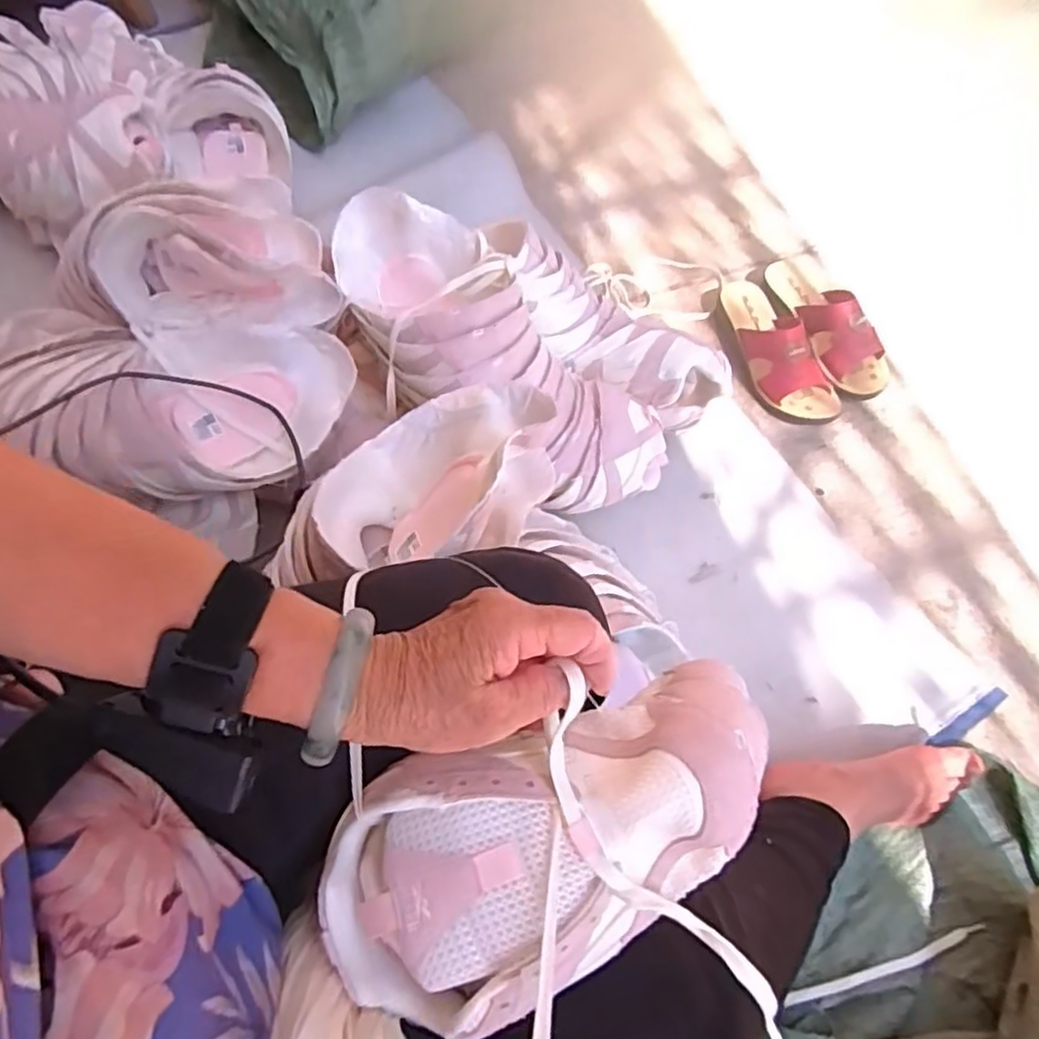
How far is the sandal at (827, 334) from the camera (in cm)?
91.4
